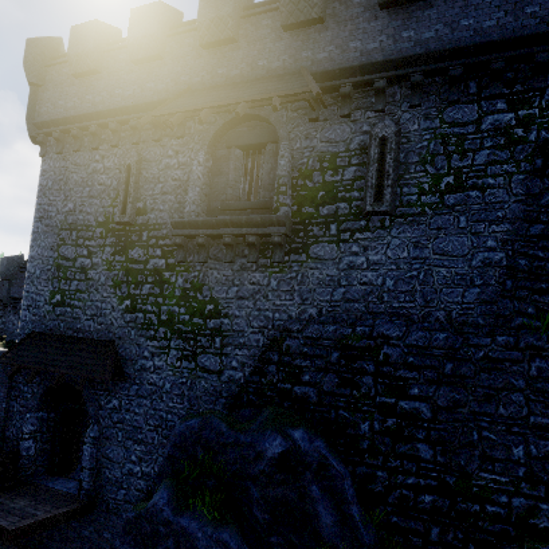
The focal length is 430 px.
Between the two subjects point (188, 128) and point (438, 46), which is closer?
point (438, 46)

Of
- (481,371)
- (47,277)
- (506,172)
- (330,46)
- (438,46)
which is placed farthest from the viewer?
(47,277)

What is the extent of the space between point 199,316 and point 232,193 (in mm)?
4284

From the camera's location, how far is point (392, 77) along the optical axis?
12.6m

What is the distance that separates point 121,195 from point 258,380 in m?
8.76

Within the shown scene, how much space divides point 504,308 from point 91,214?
14.6 meters

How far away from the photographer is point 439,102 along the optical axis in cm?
1212

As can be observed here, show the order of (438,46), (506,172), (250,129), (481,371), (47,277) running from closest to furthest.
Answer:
1. (481,371)
2. (506,172)
3. (438,46)
4. (250,129)
5. (47,277)

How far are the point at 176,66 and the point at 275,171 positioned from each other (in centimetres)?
542

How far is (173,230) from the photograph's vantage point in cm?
1472

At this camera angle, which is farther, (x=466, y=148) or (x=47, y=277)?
(x=47, y=277)

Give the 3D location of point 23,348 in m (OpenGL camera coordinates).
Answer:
(-9.61, -2.92, -16.76)

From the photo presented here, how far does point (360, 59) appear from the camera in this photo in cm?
1299

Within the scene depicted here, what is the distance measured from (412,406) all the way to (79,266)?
43.4 feet

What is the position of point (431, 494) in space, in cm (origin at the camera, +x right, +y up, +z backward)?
(363, -509, -922)

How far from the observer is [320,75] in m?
13.5

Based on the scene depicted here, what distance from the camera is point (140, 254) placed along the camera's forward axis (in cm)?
1570

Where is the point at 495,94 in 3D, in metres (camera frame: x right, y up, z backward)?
(5.69, 4.53, -11.37)

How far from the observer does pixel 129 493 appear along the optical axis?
45.5ft

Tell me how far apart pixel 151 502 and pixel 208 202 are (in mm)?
9704

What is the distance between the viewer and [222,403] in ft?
42.9

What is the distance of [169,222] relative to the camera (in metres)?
15.4

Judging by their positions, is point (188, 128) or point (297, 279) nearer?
point (297, 279)
